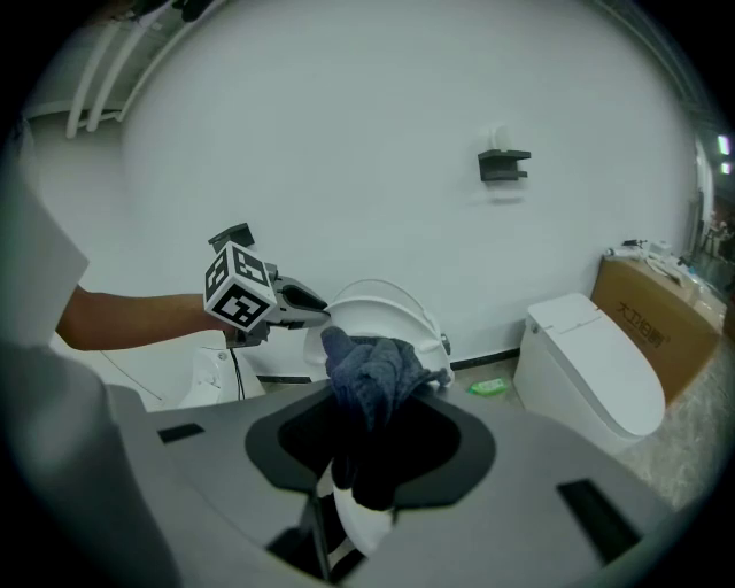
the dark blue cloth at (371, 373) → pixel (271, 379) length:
152cm
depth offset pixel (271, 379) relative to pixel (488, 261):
56cm
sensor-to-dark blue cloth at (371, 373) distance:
8cm
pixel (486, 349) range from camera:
90cm
